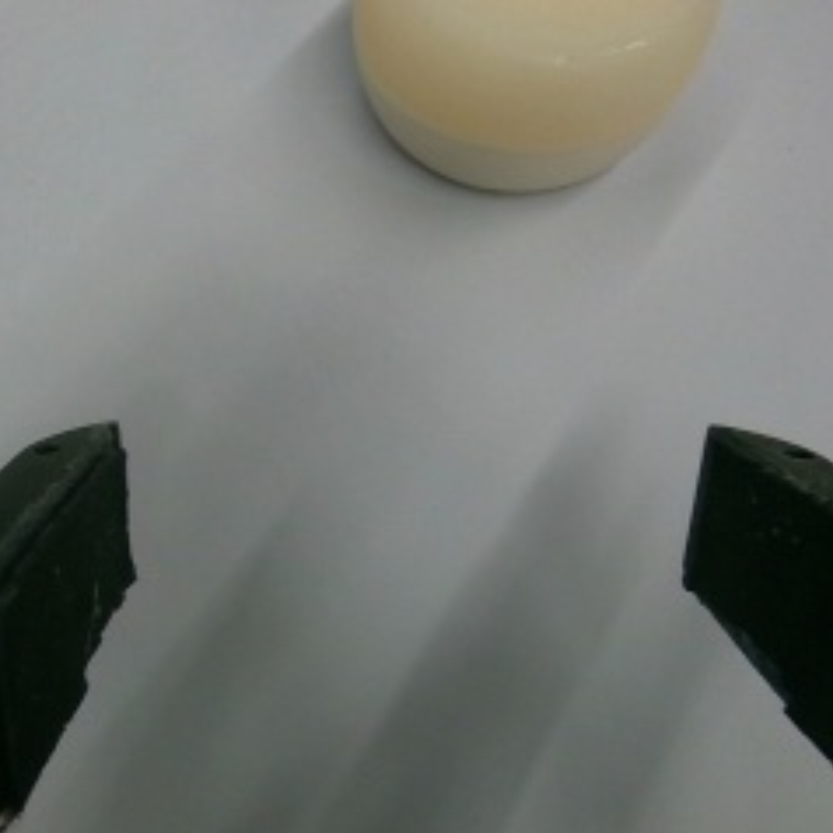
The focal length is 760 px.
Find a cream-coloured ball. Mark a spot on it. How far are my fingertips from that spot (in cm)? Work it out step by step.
Where the fingertips would meet: at (408, 470), depth ≈ 11.4 cm
Cream-coloured ball: at (519, 89), depth ≈ 12.6 cm
Ahead = object depth - fingertip depth = 12.6 - 11.4 = 1.2 cm
Right of the fingertips ≈ 2.0 cm
Down from the fingertips ≈ -6.3 cm
Distance = √(ahead² + right² + down²) = √(1.2² + 2.0² + (-6.3)²) = 6.7 cm
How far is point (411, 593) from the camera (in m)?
0.130
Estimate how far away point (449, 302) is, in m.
0.148
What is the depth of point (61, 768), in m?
0.122
